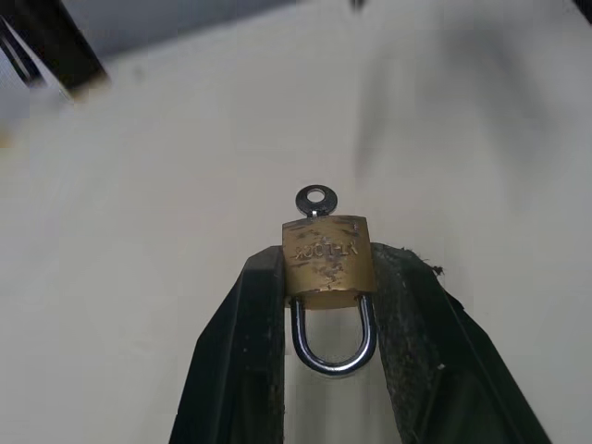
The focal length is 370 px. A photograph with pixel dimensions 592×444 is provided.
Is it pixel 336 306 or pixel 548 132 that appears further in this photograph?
pixel 548 132

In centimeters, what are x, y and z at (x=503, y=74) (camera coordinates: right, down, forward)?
(13.4, -9.6, 23.0)

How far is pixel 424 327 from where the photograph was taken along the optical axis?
64 mm

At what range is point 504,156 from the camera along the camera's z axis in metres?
0.18

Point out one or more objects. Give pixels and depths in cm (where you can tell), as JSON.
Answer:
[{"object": "brass padlock", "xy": [327, 262], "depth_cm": 8.8}, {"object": "key", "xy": [313, 200]}]

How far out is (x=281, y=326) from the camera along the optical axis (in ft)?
0.23

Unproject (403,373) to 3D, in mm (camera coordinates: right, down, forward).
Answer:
(21, 29, 71)

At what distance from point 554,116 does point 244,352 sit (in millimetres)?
211

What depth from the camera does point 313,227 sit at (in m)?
0.09

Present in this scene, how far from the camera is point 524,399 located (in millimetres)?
57

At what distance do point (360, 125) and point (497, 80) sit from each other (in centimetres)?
9.0

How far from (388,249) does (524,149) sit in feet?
0.46

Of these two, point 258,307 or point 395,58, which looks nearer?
point 258,307

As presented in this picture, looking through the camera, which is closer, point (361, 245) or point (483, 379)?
point (483, 379)

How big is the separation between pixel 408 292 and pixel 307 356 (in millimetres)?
29

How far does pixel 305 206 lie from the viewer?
10.4cm

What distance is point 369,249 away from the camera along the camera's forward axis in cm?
9.2

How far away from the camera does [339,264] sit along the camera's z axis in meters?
0.09
